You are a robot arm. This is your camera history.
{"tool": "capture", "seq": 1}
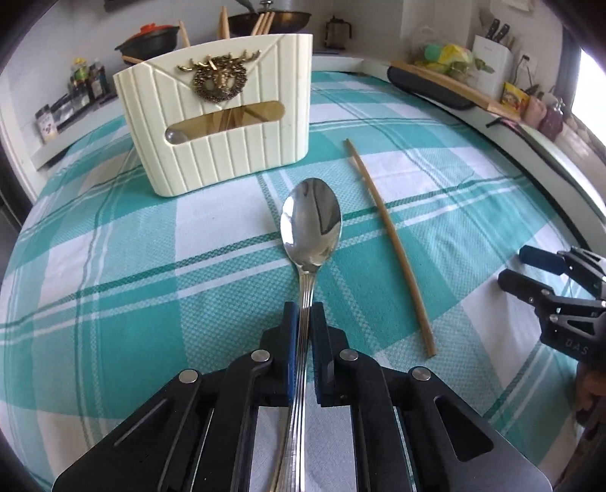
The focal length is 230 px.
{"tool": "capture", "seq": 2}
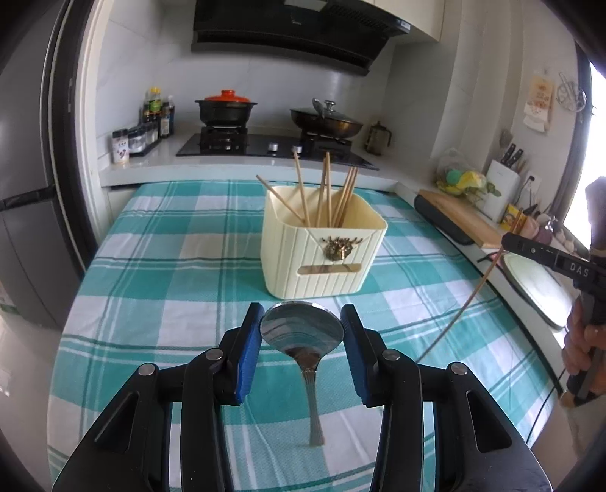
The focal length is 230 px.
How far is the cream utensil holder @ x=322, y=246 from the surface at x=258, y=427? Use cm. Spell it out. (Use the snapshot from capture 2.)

twenty-three centimetres

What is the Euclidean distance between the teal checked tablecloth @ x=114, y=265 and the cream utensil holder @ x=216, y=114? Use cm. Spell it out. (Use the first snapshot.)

fourteen centimetres

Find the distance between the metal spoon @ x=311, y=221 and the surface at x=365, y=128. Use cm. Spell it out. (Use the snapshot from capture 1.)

twenty-one centimetres

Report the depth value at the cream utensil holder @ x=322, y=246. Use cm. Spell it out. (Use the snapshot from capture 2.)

twenty-nine centimetres

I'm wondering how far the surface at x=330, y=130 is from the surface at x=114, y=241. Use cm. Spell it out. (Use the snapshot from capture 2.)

eighty centimetres

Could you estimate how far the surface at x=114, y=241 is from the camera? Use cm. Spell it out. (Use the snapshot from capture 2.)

thirty-six centimetres

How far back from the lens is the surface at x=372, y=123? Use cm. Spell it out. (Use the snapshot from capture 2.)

one hundred twenty centimetres

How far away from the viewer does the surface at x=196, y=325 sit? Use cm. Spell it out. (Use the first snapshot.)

twelve centimetres

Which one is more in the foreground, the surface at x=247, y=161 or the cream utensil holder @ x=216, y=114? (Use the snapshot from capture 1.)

the cream utensil holder @ x=216, y=114

